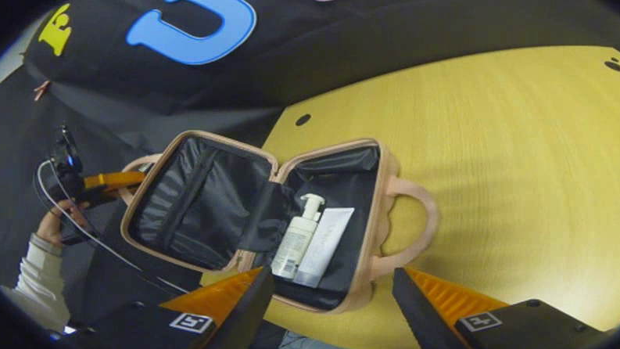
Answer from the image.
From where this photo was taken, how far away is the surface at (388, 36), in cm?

43.5 cm or so.

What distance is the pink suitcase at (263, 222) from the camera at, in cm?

Roughly 40.6 cm.

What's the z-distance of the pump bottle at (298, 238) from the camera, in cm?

Maybe 37.9 cm.

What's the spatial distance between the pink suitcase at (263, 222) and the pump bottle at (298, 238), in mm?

About 73 mm.

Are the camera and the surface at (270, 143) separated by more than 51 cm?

yes

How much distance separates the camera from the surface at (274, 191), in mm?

It's 423 mm away.

